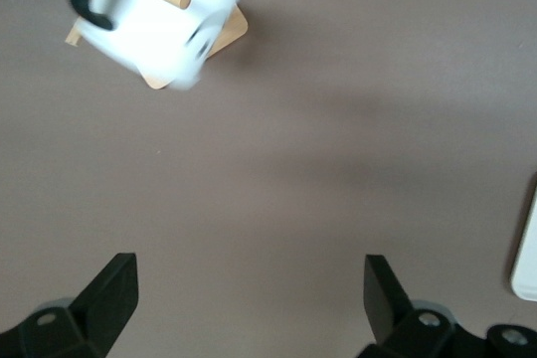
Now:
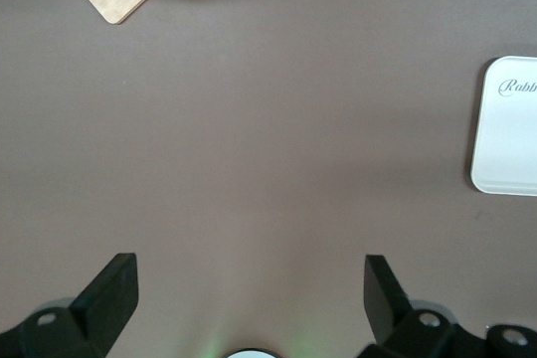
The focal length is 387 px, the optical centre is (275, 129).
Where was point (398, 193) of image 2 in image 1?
[436, 291]
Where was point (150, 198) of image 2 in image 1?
[172, 279]
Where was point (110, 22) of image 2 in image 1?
[152, 86]
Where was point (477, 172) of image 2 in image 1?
[518, 276]
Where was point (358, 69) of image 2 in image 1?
[414, 163]
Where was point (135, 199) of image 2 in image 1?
[154, 279]
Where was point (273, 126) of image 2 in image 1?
[318, 214]
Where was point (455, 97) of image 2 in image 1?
[506, 201]
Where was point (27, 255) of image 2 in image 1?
hidden
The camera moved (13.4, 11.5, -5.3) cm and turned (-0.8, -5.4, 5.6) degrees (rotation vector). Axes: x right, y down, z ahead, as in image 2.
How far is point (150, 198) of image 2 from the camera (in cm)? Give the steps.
Same point in image 1: (172, 279)
Lens distortion: small
Without the rotation = (172, 279) rotated by (0.8, 5.4, -5.6) degrees = (225, 277)
Shift in y = 277 - 198 = 79 px
Pixels from centre = 277 - 129 = 148 px
Depth = (focal length * move down - pixels from centre * move ahead) / shift = (387 * 11.5 - 148 * (-5.3)) / 79 = (4450.5 - (-784.4)) / 79 = 5234.9 / 79 = 66.3 cm
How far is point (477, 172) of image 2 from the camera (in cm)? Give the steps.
Same point in image 1: (518, 276)
Lens distortion: small
Without the rotation = (518, 276) rotated by (0.8, 5.4, -5.6) degrees = (585, 252)
Shift in x = 585 - 477 = 108 px
Pixels from centre = 585 - 275 = 310 px
Depth = (focal length * move right - pixels from centre * move ahead) / shift = (387 * 13.4 - 310 * (-5.3)) / 108 = (5185.8 - (-1643)) / 108 = 6828.8 / 108 = 63.2 cm
